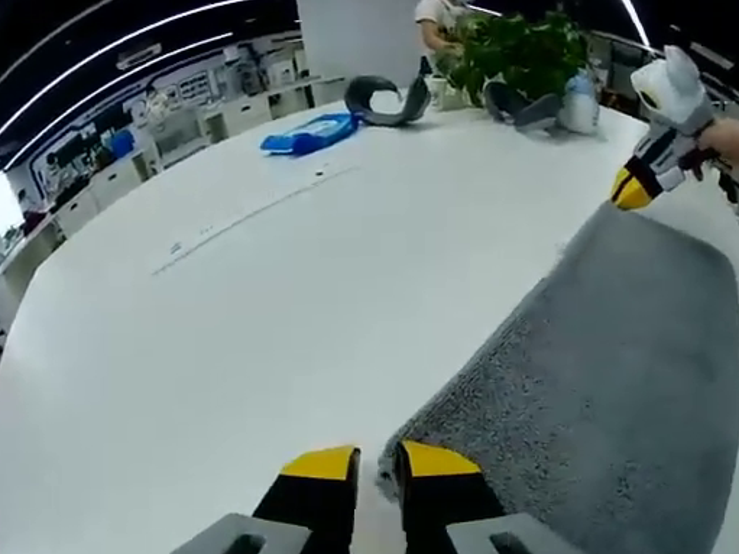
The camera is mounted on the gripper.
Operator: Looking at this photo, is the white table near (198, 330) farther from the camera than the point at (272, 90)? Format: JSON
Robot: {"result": false}
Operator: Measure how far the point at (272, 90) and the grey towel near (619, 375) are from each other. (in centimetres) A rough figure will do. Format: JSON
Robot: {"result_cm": 314}
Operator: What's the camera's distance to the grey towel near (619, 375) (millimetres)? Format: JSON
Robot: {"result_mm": 120}
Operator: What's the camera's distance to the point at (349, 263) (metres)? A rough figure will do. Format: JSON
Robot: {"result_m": 0.23}
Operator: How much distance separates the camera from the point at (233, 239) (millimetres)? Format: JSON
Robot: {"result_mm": 289}
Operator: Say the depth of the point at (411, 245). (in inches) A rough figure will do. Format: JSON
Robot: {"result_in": 9}
